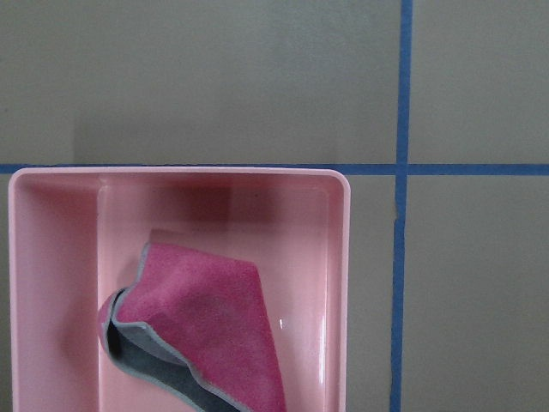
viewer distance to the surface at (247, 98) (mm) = 371
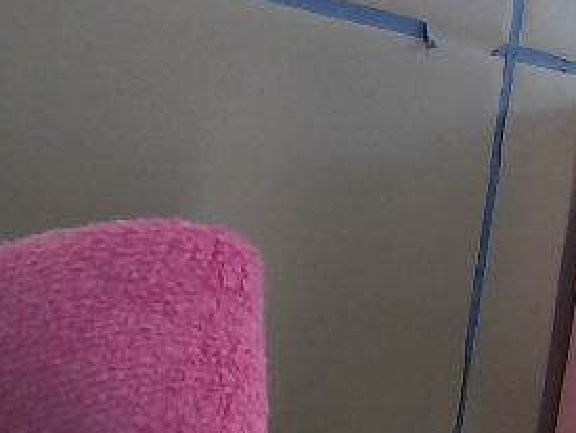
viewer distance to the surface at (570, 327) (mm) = 747
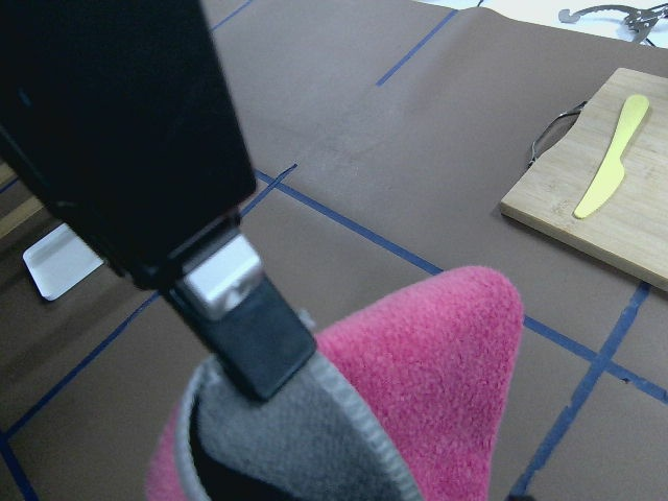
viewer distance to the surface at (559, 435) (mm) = 360
